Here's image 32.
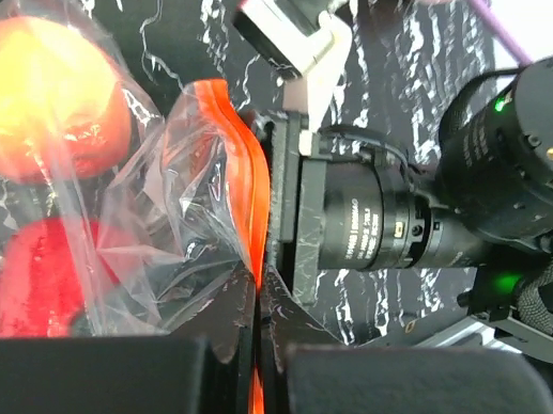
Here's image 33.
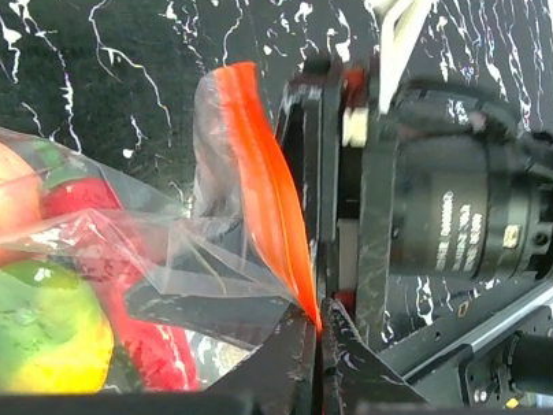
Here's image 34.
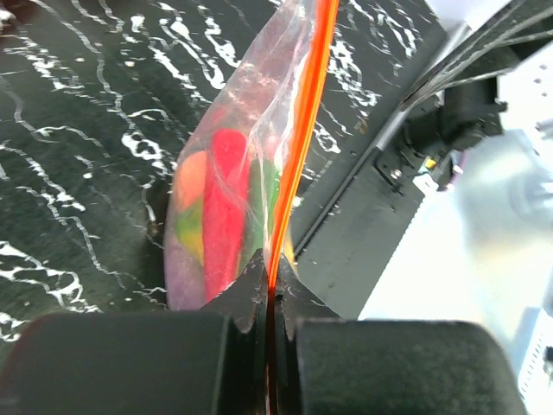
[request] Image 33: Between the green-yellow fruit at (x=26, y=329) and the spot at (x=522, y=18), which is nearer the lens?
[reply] The nearer one is the green-yellow fruit at (x=26, y=329).
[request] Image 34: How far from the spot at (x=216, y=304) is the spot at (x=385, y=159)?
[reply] Estimated: 18 inches.
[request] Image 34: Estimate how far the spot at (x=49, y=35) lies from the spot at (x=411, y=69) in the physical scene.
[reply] Roughly 21 inches in a straight line.
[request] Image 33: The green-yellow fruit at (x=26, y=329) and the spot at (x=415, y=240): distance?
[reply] It's about 6 inches.
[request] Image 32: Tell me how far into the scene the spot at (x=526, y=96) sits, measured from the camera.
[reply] Approximately 6 inches.
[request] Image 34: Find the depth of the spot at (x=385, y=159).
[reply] Roughly 20 inches.
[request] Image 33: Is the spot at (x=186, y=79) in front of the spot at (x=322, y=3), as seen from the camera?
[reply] Yep.
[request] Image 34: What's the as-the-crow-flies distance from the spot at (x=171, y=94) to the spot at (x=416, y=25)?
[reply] ~18 inches
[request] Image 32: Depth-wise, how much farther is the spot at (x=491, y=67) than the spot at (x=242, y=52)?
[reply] It's 14 inches deeper.
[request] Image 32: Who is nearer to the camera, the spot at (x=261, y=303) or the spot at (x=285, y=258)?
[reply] The spot at (x=261, y=303), by the look of it.
